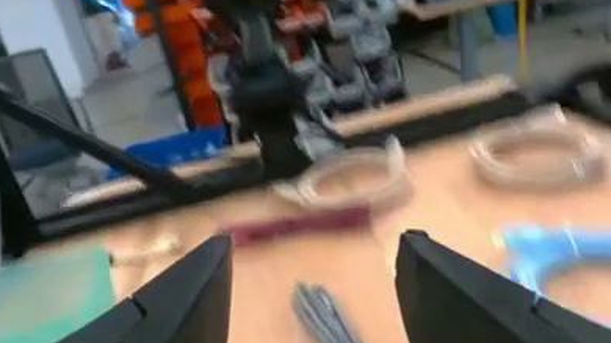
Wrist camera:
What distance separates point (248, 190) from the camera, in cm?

It's roughly 65.1 cm from the lens.

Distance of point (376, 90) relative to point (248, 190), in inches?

About 68.6 in.

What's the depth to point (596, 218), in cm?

Roughly 44.7 cm.

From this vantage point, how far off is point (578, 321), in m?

I'd say 0.070 m.

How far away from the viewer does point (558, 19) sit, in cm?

The camera is 445.1 cm from point (558, 19).

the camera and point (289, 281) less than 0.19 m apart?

No.

